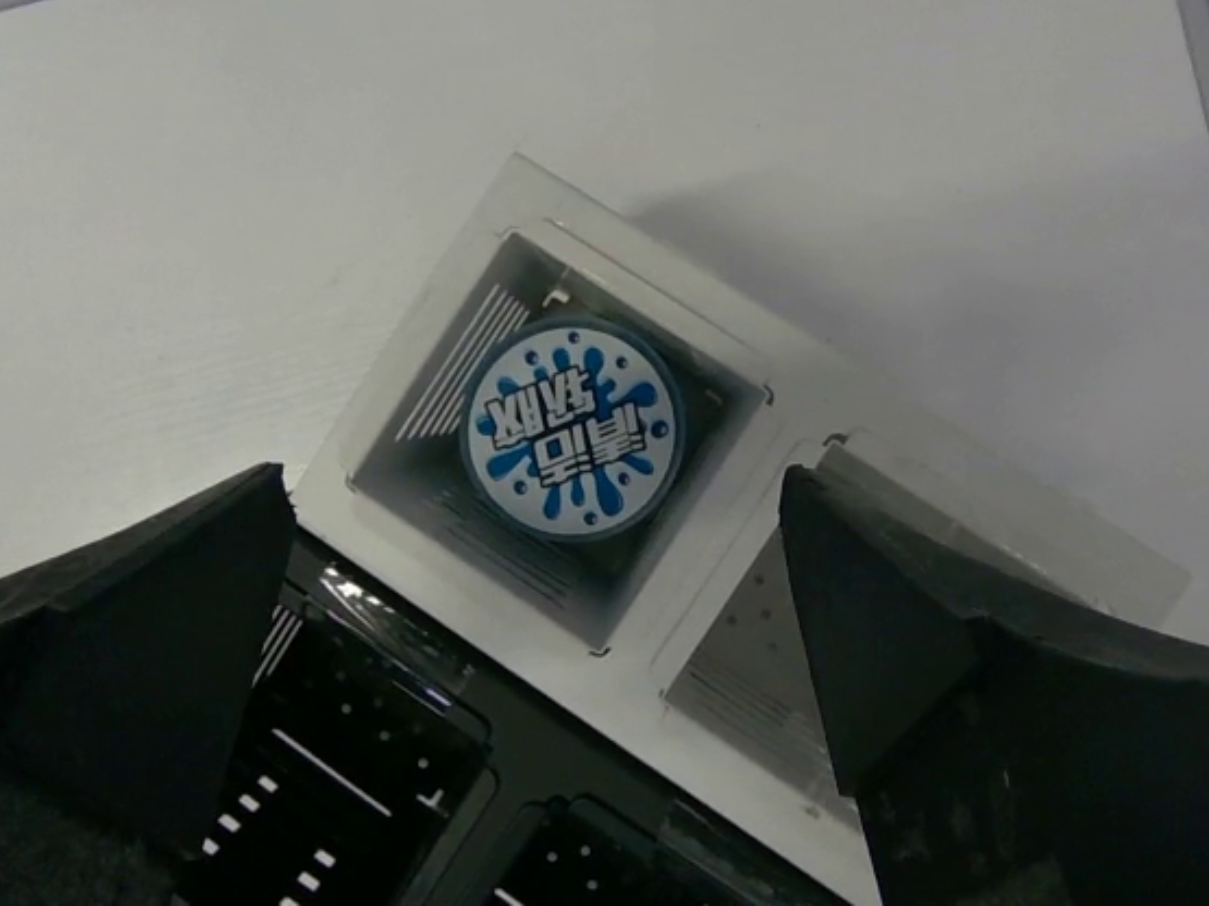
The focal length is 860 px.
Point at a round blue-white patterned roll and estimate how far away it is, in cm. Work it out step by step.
Position in the image: (574, 425)
Endpoints: (572, 319), (572, 541)
Size in pixels = 541 − 319 = 222 px
True size ≈ 4.4 cm
Depth = focal length × true size / size in pixels = 860 × 4.4 / 222 = 17.0 cm
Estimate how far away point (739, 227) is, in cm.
33.1
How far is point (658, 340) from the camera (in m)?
0.211
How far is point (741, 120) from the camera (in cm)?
33.3
